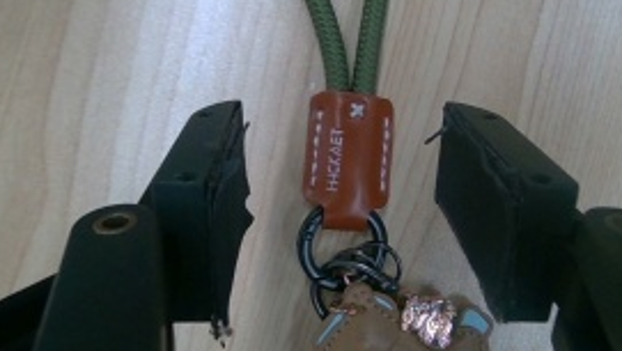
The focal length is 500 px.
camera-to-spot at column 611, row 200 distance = 15.7 cm
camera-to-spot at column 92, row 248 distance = 7.0 cm
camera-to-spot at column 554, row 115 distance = 15.5 cm
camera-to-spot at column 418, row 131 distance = 15.5 cm
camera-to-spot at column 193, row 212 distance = 7.9 cm
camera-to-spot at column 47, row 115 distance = 15.2 cm
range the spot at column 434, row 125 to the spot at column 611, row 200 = 6.1 cm
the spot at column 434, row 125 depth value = 15.5 cm
